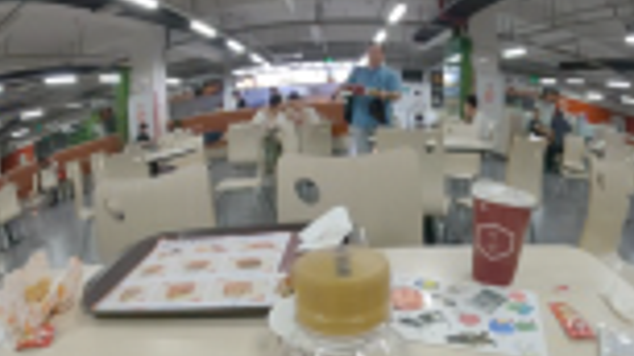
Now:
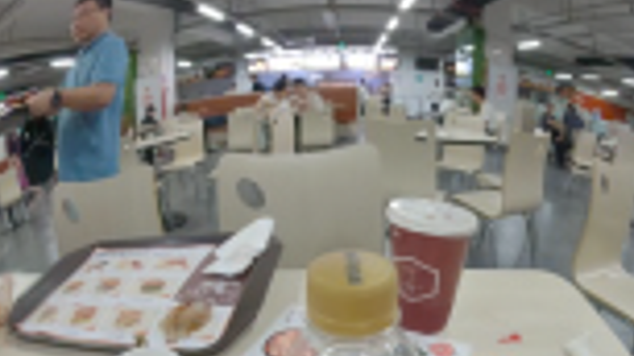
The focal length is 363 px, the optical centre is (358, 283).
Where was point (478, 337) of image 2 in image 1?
[538, 287]
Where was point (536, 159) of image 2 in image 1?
[534, 163]
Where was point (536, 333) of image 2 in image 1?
[578, 285]
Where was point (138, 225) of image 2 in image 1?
[193, 221]
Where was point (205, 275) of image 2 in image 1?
[299, 252]
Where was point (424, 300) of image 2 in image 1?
[501, 258]
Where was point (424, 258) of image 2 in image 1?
[504, 223]
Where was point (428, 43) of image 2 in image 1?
[415, 55]
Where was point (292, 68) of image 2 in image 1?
[280, 84]
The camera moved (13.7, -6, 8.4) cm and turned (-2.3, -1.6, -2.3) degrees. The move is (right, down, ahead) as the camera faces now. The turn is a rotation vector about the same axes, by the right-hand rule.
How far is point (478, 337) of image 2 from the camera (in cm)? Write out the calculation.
Match in image 1: (538, 287)
Lens distortion: too large to triangulate
Depth by eye ≈ 37.8 cm
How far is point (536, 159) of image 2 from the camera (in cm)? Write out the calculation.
Match in image 1: (534, 163)
Lens distortion: too large to triangulate
Depth by eye ≈ 160.9 cm
